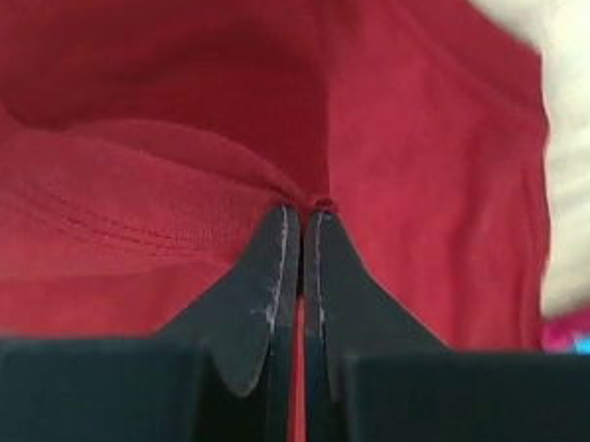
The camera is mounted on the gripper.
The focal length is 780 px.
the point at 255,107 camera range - 11.0 inches
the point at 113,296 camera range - 12.9 inches
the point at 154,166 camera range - 9.4 inches
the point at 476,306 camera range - 12.1 inches
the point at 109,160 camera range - 9.7 inches
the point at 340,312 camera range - 3.7 inches
